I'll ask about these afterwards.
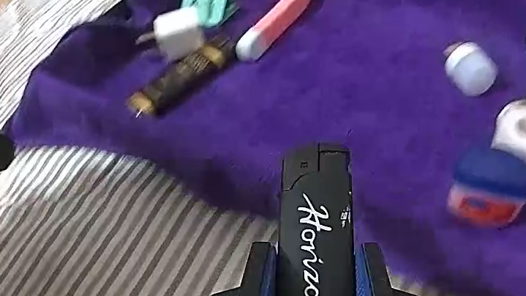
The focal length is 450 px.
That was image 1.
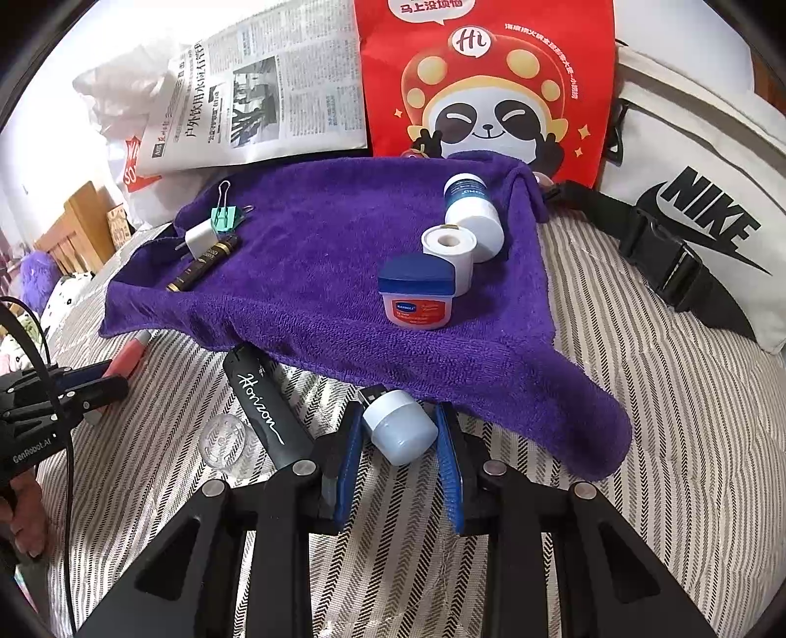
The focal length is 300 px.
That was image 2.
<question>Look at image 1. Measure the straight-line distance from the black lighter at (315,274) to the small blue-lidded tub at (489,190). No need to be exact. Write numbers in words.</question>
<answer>Nine centimetres.</answer>
